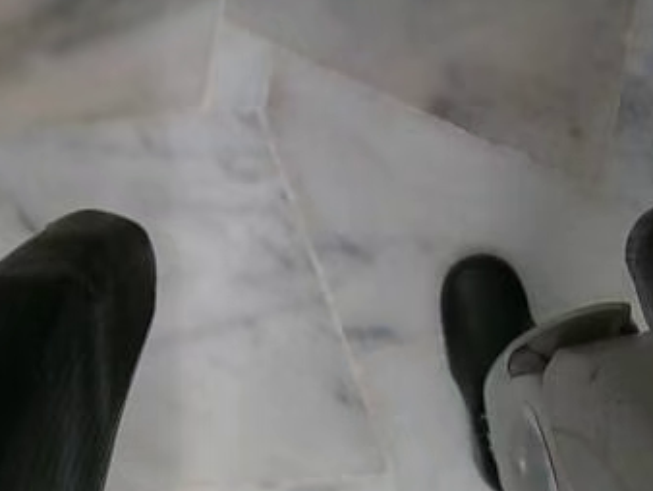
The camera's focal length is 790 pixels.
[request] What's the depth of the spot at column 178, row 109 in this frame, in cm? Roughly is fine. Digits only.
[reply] 62
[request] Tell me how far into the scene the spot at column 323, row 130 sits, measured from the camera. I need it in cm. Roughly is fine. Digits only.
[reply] 62
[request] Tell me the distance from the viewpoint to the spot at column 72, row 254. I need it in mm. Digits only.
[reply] 82
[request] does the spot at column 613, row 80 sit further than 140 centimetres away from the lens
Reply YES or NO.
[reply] NO.
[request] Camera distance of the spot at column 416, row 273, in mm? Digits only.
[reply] 630
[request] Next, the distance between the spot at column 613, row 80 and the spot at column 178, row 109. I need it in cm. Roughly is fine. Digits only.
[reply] 34
